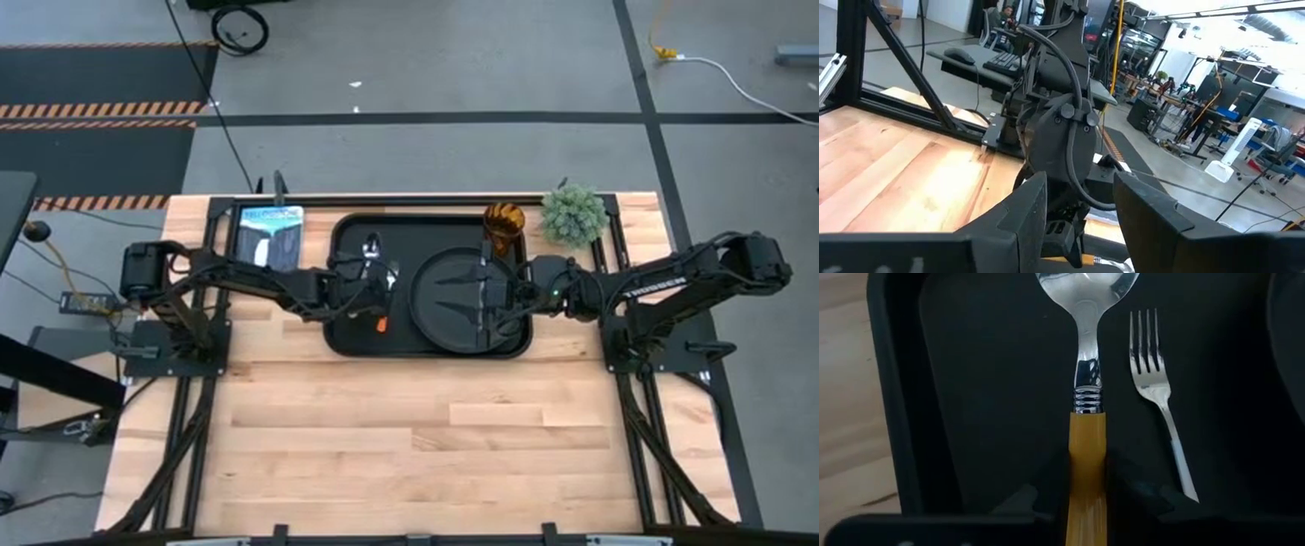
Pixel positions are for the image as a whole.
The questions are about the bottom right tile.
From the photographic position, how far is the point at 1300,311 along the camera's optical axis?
0.200 m

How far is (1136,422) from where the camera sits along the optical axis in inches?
6.78

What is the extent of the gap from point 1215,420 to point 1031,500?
0.151 meters

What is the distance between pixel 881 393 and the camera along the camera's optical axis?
0.582 ft

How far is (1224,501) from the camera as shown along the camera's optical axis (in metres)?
0.154

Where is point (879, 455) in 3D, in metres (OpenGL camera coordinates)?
(-0.110, -0.028, -0.163)

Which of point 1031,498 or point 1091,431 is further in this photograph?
point 1091,431

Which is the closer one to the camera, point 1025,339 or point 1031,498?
point 1031,498

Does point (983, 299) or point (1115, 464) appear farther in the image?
point (983, 299)

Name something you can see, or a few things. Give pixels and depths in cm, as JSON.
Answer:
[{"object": "tray", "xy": [962, 389], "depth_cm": 18.0}, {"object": "fork", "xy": [1157, 373], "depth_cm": 18.4}, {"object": "spoon", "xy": [1086, 389], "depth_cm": 10.8}]

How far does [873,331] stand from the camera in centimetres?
17.7

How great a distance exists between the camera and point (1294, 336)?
0.192 m

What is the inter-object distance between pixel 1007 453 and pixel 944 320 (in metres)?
0.110

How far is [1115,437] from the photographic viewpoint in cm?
16.8

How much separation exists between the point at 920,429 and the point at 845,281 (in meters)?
0.145

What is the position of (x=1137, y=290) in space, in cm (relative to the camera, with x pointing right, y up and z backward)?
(5.9, 9.2, -21.1)

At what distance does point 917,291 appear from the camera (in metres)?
0.201

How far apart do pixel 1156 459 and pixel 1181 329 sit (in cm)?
10.0
